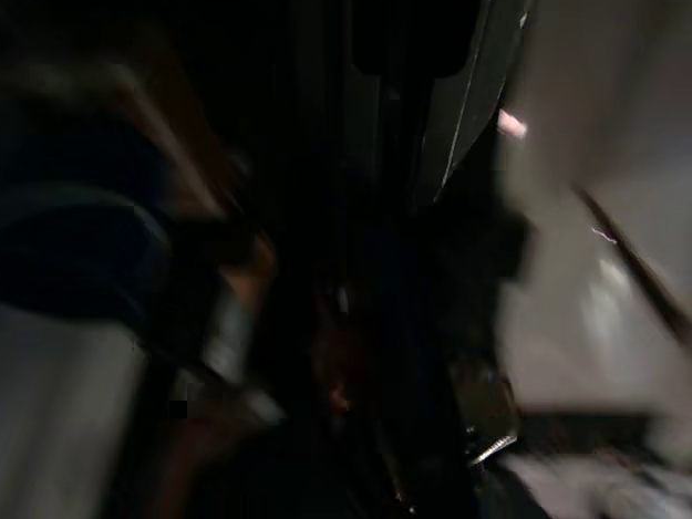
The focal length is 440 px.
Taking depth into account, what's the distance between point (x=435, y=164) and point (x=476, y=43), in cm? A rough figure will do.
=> roughly 2cm
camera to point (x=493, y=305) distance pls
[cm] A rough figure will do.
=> roughly 99cm
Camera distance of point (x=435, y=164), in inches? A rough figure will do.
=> roughly 3in
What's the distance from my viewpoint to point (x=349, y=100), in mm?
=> roughly 70mm
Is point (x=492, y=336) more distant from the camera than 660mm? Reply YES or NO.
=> YES
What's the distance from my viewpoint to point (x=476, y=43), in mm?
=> roughly 62mm
